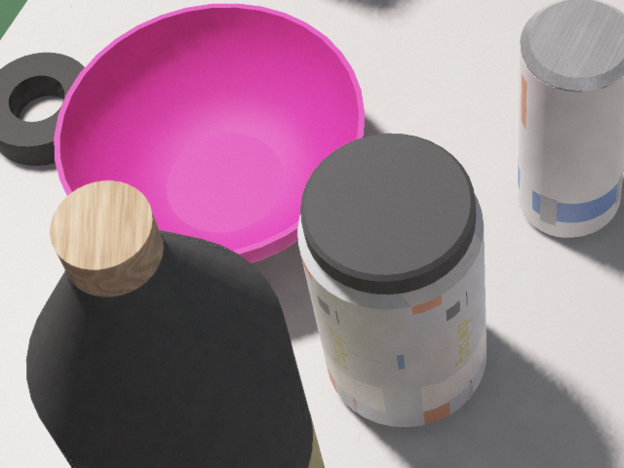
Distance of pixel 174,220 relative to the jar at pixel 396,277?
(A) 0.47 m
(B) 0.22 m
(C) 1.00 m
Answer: B
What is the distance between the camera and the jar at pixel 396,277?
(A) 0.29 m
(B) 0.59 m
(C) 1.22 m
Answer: B
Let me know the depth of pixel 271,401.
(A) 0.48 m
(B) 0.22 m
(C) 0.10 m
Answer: A
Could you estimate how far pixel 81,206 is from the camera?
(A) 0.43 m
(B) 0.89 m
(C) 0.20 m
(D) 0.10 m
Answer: A
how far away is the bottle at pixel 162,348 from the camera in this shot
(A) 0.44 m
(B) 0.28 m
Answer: A
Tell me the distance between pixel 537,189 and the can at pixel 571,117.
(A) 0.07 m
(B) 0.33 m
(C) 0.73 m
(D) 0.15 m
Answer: A
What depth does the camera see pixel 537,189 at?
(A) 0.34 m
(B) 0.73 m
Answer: B
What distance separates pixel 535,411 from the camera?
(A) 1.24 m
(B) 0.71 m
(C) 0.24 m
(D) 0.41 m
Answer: B
